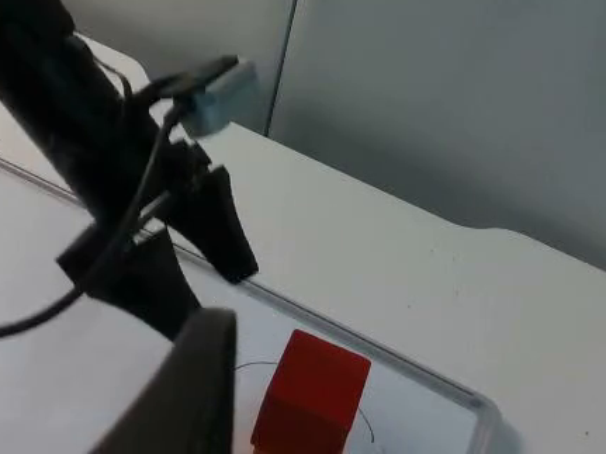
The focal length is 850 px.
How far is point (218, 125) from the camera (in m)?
0.466
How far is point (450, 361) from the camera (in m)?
0.649
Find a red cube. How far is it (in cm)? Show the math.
Position in the image: (311, 398)
Endpoints: (269, 387), (354, 419)
Size in the image = √((354 - 269)² + (419 - 387)²) = 91 px
Actual size ≈ 4.8 cm
Distance from the camera = focal length · actual size / size in the image = 850 · 4.8 / 91 = 44.8 cm
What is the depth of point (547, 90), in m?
0.748
